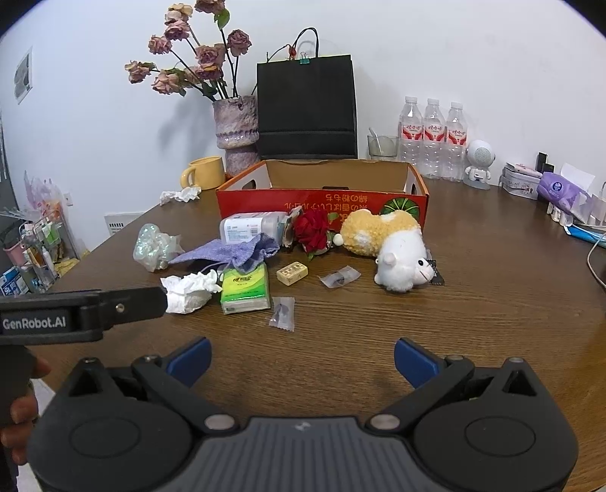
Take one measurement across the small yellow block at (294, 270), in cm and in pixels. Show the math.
Physical size ~ 3.5 cm
Opposite edges: (279, 280), (304, 265)
Size in pixels = sqrt((304 - 279)**2 + (280 - 265)**2) = 29 px
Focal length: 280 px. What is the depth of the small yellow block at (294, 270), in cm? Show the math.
Distance from the camera = focal length * physical size / size in pixels = 280 * 3.5 / 29 = 33.8 cm
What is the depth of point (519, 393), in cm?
6.4
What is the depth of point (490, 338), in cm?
23.6
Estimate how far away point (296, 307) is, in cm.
29.8
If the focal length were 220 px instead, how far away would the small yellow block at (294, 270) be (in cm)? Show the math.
Distance from the camera = focal length * physical size / size in pixels = 220 * 3.5 / 29 = 26.6 cm
